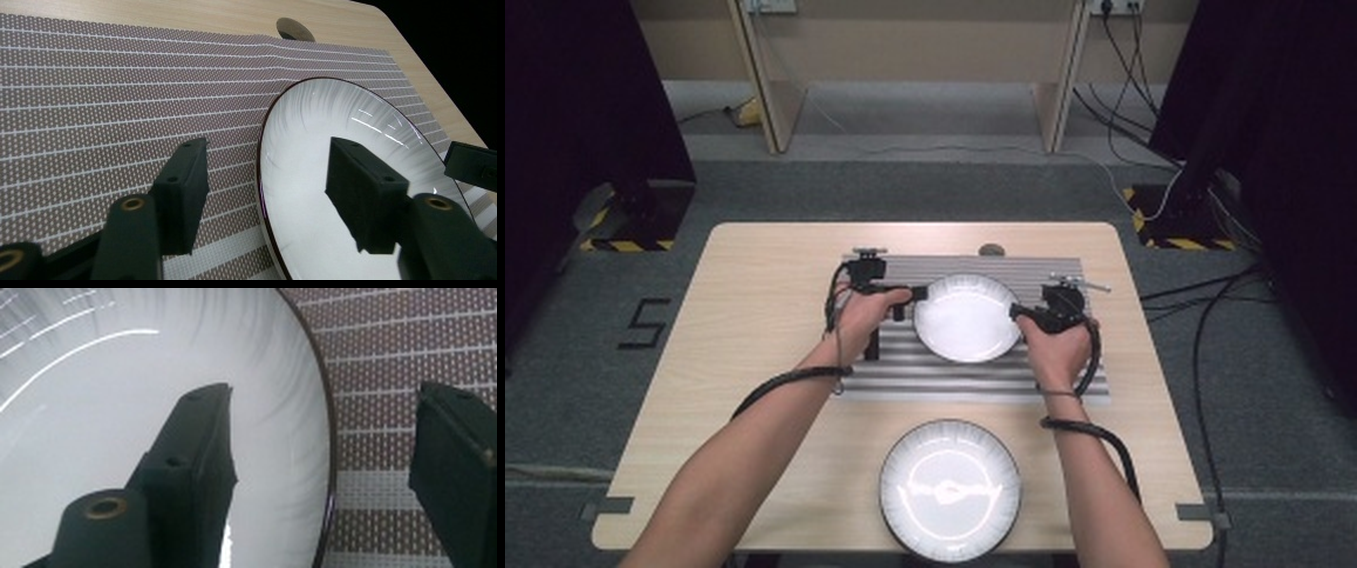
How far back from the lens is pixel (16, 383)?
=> 204 mm
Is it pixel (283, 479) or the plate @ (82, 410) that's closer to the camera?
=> pixel (283, 479)
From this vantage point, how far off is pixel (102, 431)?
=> 186 mm
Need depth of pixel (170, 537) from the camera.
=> 75 mm
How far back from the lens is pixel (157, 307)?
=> 186 mm
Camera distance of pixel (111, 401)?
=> 189 mm
